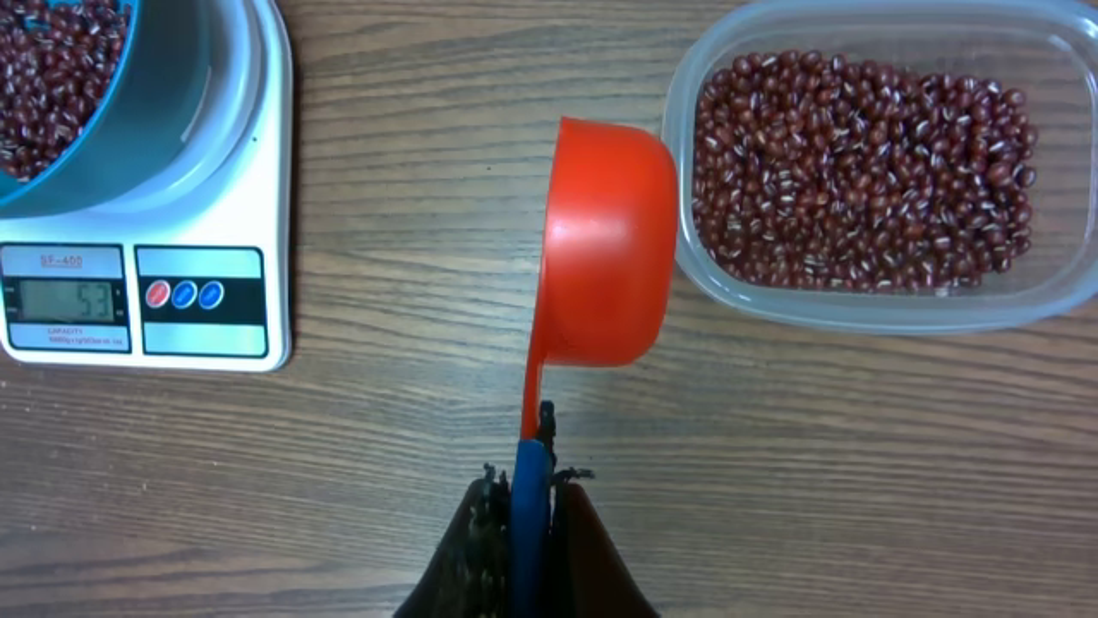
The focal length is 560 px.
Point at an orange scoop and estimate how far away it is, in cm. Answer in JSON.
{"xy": [611, 208], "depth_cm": 11.3}
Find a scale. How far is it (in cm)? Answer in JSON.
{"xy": [146, 275], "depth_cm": 27.5}
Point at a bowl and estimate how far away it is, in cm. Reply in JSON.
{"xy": [1016, 42], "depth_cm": 20.5}
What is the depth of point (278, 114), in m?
0.268
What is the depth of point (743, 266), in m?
0.234
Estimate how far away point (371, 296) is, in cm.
28.7
